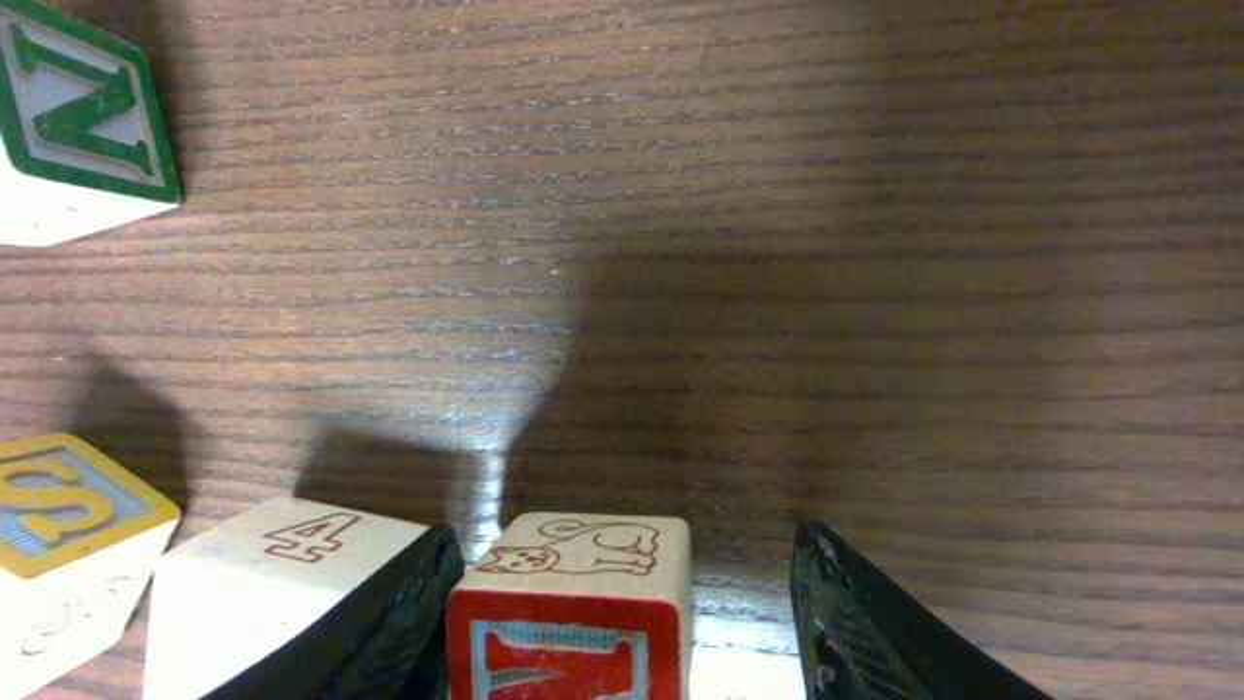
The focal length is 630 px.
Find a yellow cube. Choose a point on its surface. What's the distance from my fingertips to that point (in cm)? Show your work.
Where the fingertips would meet: at (614, 579), depth ≈ 9.5 cm
Yellow cube: at (88, 522), depth ≈ 10.5 cm
Ahead = object depth − fingertip depth = 10.5 − 9.5 = 1.0 cm
Right of the fingertips ≈ -8.9 cm
Down from the fingertips ≈ -0.5 cm
Total distance = √(ahead² + right² + down²) = √(1.0² + (-8.9)² + (-0.5)²) = 9.0 cm
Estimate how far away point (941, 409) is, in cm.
9.8
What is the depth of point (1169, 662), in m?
0.10
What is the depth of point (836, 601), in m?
0.07
